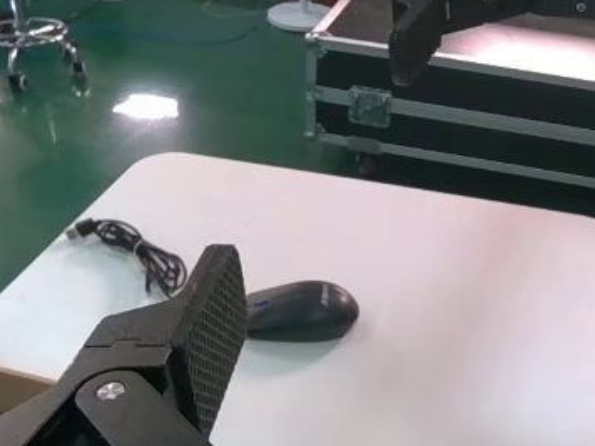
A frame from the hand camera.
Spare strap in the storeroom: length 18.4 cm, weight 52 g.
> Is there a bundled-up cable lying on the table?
Yes, there is.
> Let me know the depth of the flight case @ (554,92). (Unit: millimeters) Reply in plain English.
The camera is 1807 mm from the flight case @ (554,92).
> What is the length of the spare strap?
18.4 cm
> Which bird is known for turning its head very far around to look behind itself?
The owl is known for turning its head very far around.
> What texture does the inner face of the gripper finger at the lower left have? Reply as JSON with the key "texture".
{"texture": "small raised grid"}
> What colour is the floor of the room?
Shiny green
